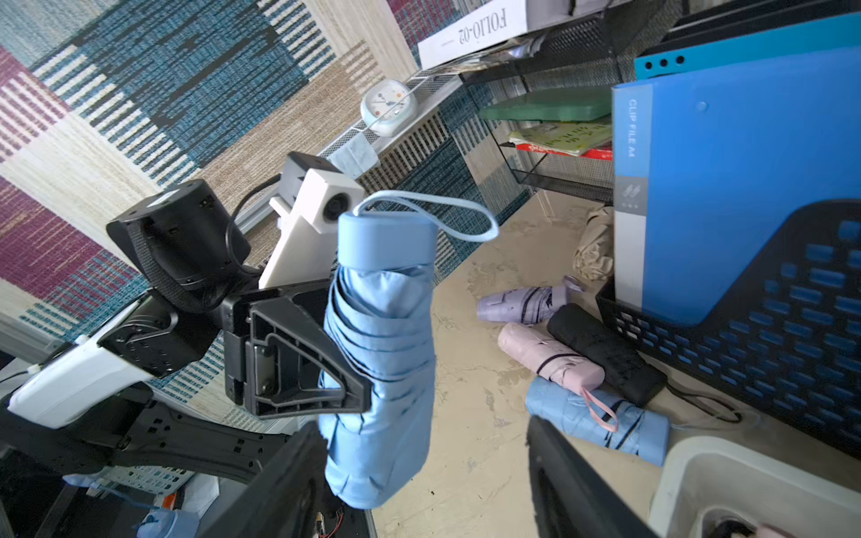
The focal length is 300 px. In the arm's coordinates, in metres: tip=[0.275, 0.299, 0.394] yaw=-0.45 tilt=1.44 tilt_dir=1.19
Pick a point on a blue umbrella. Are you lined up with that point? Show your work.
Blue umbrella: pixel (381, 290)
Going straight down, the gripper lands: below the picture
Error right in the picture ≈ -0.017 m
Error up in the picture ≈ 0.063 m
Picture right, in the arm's axes = (cos(yaw), sin(yaw)) = (cos(-0.45), sin(-0.45)) = (0.900, -0.435)
Picture up, in the arm's axes = (-sin(yaw), cos(yaw)) = (0.435, 0.900)
Move = error right × picture right + error up × picture up = -0.017 × (0.900, -0.435) + 0.063 × (0.435, 0.900) = (0.012, 0.064) m
New position = tip + move = (0.275, 0.299) + (0.012, 0.064) = (0.287, 0.363) m
Distance to move = √(0.012² + 0.064²) = 0.065 m
Lined up (within 0.02 m)? 0.065 ≥ 0.02, so no
